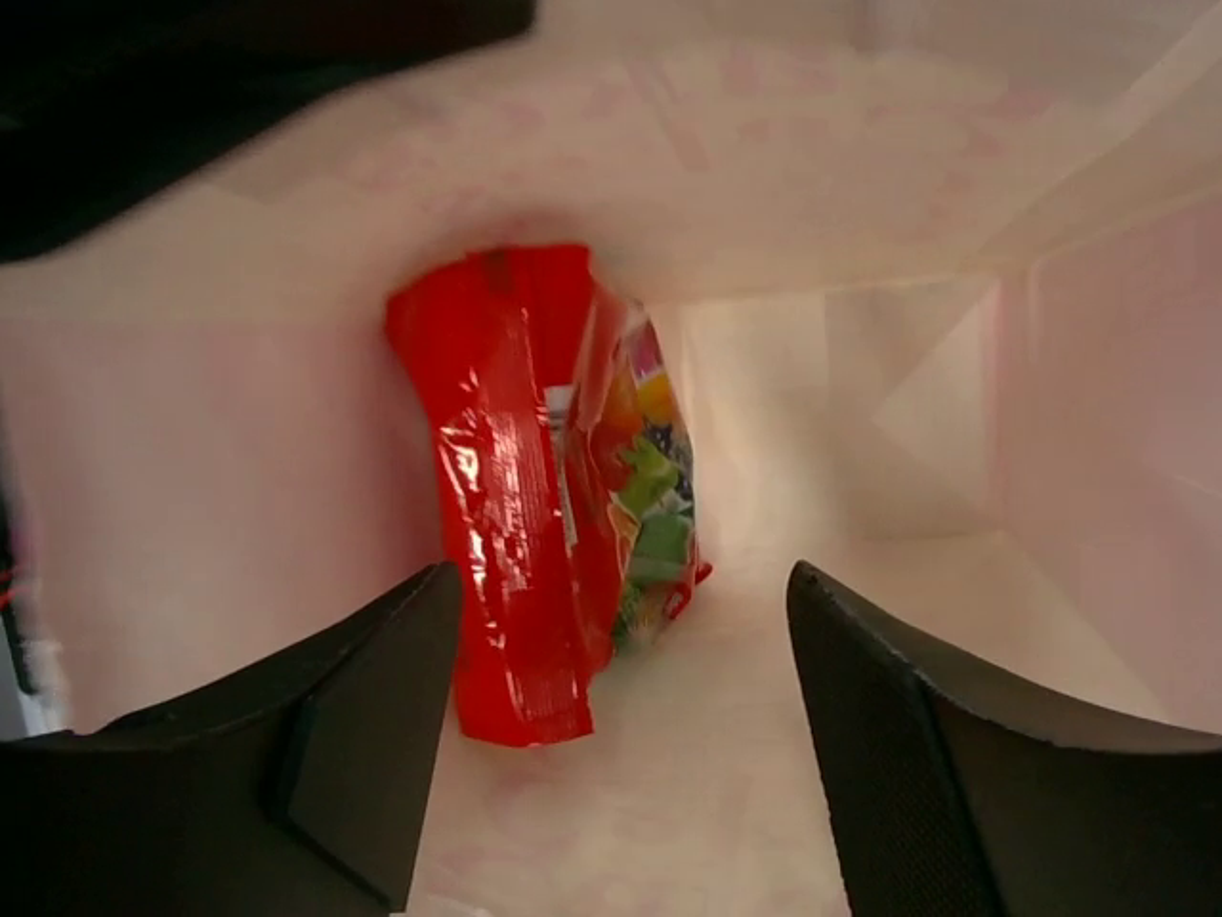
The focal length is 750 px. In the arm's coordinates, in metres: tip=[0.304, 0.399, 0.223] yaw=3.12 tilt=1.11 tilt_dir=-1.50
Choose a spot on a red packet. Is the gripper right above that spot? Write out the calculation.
Red packet: at (501, 507)
Spot straight below the gripper: (696, 606)
Offset right in the image ~ -0.037 m
Offset up in the image ~ 0.018 m
Image right, in the arm's axes = (cos(yaw), sin(yaw)) = (cos(3.12), sin(3.12)) = (-1.000, 0.022)
Image up, in the arm's axes = (-sin(yaw), cos(yaw)) = (-0.022, -1.000)
Move = offset right * image right + offset up * image up = -0.037 * (-1.000, 0.022) + 0.018 * (-0.022, -1.000) = (0.037, -0.019) m
New position = tip + move = (0.304, 0.399) + (0.037, -0.019) = (0.341, 0.380) m
Distance to move = sqrt(0.037**2 + (-0.019)**2) = 0.042 m
Lined up (within 0.02 m)? 0.042 >= 0.02, so no
